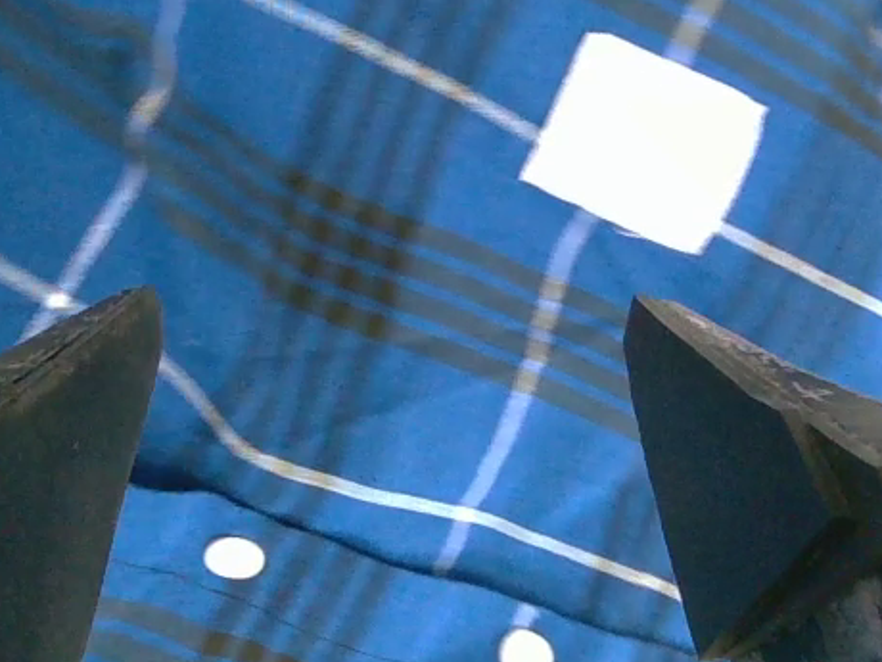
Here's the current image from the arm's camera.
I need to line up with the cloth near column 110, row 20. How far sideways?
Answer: Left 6.3 cm
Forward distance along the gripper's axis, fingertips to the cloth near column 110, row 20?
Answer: About 6.9 cm
